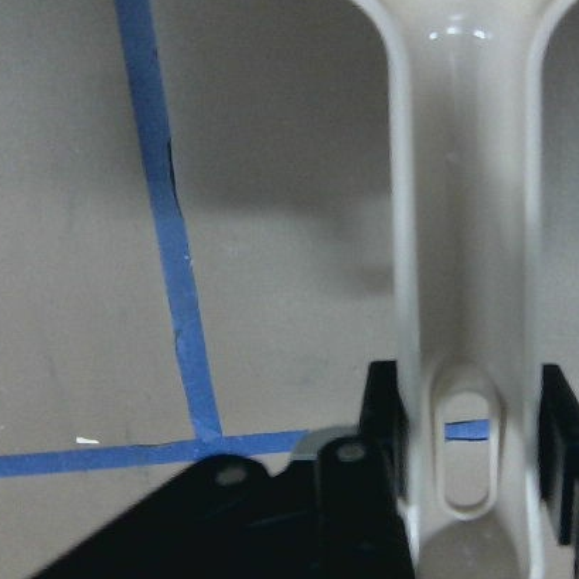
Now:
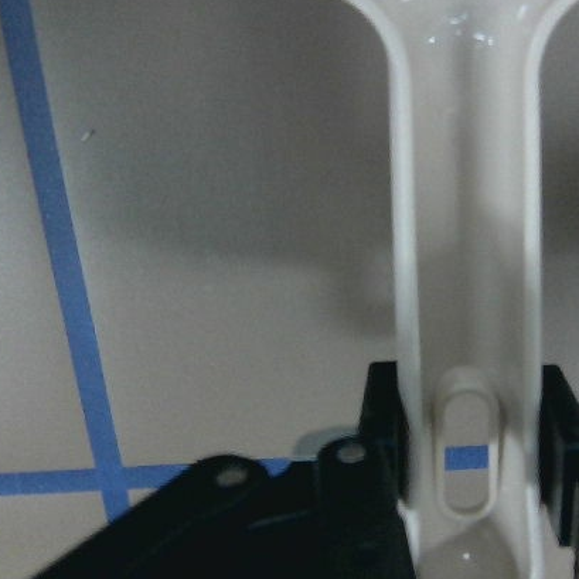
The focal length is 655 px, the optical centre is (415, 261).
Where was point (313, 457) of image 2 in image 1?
on the gripper
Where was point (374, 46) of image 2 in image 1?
out of view
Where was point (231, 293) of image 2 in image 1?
out of view
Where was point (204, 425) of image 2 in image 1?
out of view
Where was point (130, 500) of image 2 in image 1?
out of view
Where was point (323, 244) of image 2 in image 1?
out of view
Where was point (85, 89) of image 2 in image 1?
out of view
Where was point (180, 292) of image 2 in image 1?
out of view
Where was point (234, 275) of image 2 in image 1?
out of view
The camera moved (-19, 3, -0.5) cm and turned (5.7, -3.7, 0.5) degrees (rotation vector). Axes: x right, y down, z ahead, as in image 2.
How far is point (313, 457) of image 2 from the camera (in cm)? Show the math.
In image 1: it moves with the camera, so can't triangulate
Depth ≈ 11.1 cm
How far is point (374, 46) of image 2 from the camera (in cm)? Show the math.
In image 1: out of view, so can't triangulate
Depth ≈ 21.0 cm
